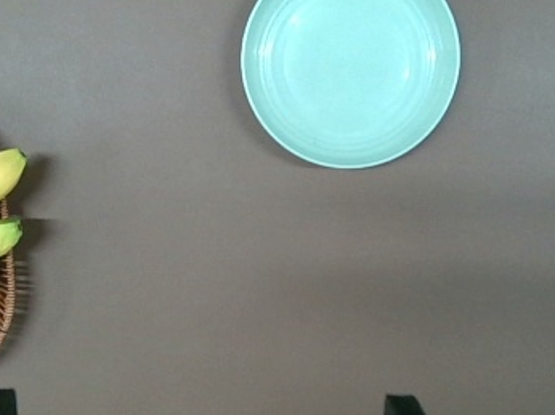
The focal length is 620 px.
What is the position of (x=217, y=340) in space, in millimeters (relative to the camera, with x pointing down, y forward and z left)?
(132, 619, 61)

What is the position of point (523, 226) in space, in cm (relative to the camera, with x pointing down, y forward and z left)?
(1.8, 61.9, -23.8)

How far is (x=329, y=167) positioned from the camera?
1.970 ft

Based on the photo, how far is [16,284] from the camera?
600 millimetres

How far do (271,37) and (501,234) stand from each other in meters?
0.292

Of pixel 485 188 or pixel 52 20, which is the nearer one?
pixel 52 20

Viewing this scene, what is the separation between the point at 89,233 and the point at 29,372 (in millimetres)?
157

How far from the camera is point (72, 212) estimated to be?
596 millimetres

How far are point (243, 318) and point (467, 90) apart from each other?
0.308m

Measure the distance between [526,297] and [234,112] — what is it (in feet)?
1.112

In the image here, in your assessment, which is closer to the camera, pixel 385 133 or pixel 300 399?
pixel 385 133

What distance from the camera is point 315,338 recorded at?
2.044 ft

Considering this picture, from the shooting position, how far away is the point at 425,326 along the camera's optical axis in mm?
626

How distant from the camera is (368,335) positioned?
625mm

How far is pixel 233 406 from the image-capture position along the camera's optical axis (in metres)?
0.629

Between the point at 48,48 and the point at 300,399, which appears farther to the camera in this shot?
the point at 300,399

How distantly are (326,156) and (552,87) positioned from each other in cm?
22.7

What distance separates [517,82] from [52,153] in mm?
450

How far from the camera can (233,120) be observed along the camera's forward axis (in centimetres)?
59.2

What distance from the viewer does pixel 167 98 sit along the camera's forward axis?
1.926 feet

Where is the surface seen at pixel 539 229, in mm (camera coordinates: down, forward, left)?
(22, 620, -254)
